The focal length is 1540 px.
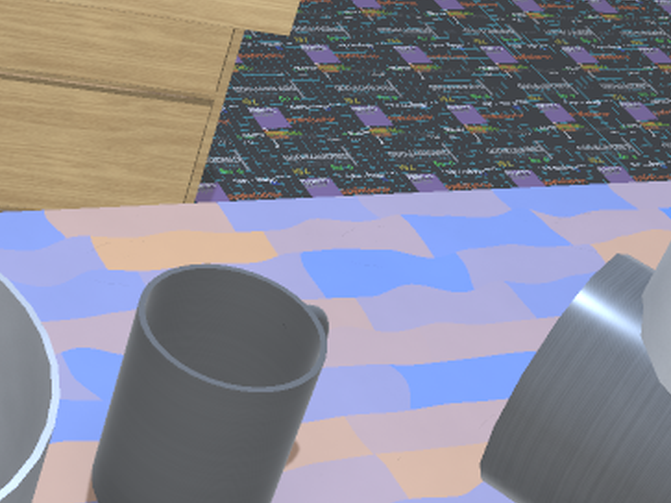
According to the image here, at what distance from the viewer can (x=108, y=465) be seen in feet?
2.239

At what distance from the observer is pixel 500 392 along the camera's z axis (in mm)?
850

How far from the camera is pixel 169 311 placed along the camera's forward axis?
696 millimetres

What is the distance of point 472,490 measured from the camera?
77.9cm

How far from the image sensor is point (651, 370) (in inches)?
22.58

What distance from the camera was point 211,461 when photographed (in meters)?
0.652
